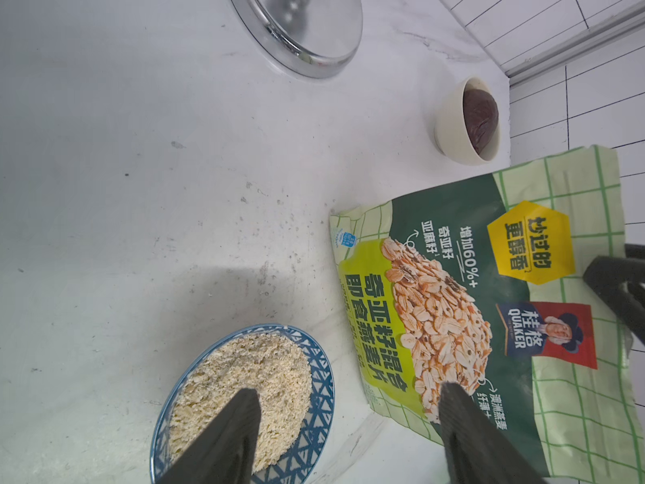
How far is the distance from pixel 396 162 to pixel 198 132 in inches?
9.27

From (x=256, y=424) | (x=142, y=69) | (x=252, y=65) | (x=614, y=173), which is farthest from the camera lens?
(x=252, y=65)

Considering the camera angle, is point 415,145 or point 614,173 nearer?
point 614,173

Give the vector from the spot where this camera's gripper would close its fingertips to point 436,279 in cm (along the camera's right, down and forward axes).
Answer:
(7.7, -2.5, 9.6)

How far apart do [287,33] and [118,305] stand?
24.4 cm

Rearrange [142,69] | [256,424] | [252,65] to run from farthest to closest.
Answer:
1. [252,65]
2. [142,69]
3. [256,424]

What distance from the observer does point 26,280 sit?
0.16m

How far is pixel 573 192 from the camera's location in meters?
0.14

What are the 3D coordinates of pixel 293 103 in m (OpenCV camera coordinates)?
(-0.027, -0.126, 0.267)

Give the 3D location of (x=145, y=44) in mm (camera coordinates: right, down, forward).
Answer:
(-125, -131, 201)

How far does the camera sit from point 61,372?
17.0 centimetres

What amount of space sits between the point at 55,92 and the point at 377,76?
303 millimetres

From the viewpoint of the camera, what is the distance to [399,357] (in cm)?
22.5

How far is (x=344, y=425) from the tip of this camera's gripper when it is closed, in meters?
0.23

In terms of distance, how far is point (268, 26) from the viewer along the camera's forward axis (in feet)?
0.79

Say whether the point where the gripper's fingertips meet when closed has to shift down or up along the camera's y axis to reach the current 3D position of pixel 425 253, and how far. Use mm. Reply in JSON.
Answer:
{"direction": "up", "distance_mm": 43}

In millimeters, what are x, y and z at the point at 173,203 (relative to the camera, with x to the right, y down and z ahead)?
(-109, -26, 206)

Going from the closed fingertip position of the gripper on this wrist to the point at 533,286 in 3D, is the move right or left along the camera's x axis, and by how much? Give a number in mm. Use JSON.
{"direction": "right", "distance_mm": 120}

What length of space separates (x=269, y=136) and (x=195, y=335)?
6.64 inches

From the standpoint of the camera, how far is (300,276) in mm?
262

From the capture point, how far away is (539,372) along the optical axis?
0.16 metres

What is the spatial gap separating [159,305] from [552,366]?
259 mm

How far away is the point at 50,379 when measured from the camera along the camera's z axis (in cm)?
16.7

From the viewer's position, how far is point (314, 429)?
0.689ft

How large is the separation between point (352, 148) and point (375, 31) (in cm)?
15.5

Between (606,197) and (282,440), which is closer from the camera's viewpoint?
(606,197)

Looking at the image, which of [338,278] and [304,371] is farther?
[338,278]
